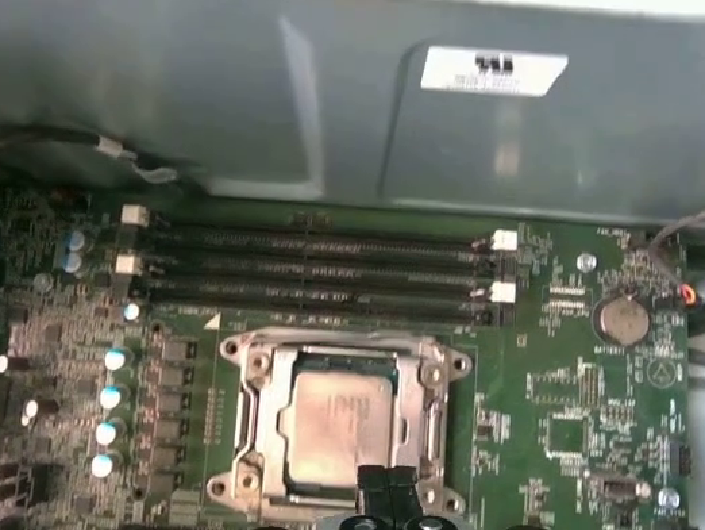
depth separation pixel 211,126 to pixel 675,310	5 centimetres.
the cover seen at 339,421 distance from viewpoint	21 centimetres.
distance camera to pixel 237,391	22 centimetres.
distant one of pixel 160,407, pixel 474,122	Pixel 160,407.
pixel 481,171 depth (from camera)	18 centimetres.
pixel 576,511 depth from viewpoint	21 centimetres.
